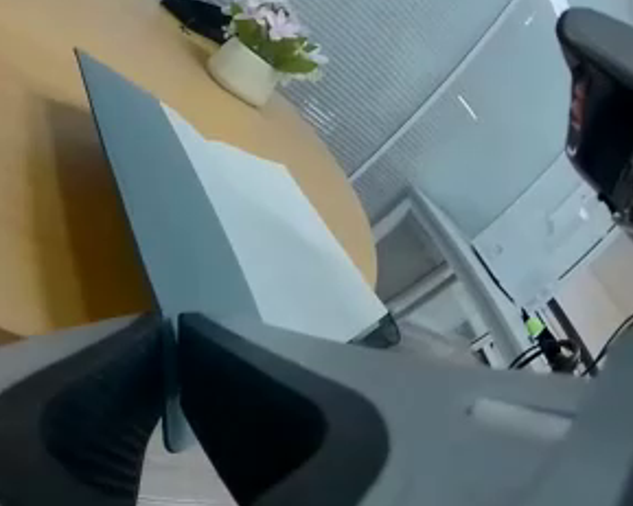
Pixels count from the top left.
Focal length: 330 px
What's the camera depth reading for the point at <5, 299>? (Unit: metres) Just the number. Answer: 0.09
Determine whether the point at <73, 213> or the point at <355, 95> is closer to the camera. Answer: point at <73, 213>
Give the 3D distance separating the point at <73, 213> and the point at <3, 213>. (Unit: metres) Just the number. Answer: 0.04
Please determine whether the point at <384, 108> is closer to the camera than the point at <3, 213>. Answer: no
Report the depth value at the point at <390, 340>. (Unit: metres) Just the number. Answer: 1.73
